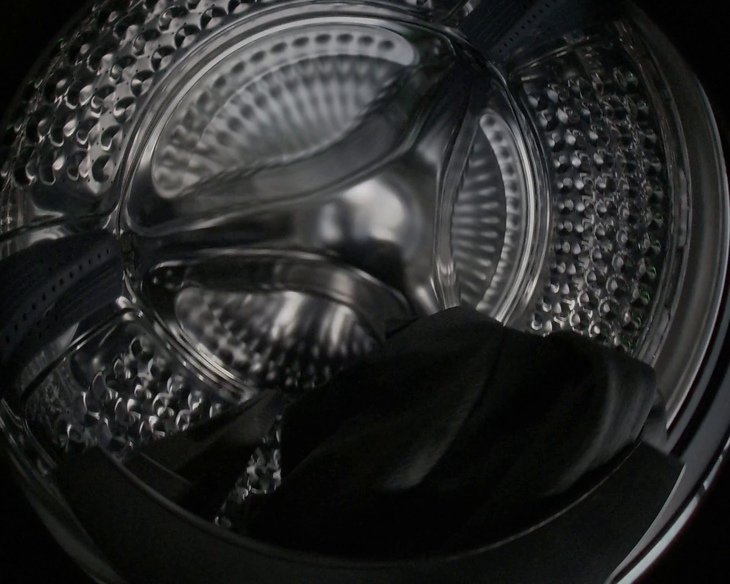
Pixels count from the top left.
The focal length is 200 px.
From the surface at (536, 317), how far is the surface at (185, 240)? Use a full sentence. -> distance from the surface at (536, 317) to the surface at (185, 240) is roughly 15.8 in
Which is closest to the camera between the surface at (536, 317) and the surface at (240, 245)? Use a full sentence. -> In this photo, of the surface at (536, 317) and the surface at (240, 245), the one closer to the camera is the surface at (240, 245).
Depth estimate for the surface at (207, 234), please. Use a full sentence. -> The estimated depth of the surface at (207, 234) from the camera is 5.4 in.
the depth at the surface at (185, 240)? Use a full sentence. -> The surface at (185, 240) is at a depth of 5.4 in.
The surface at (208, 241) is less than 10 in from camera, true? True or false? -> true
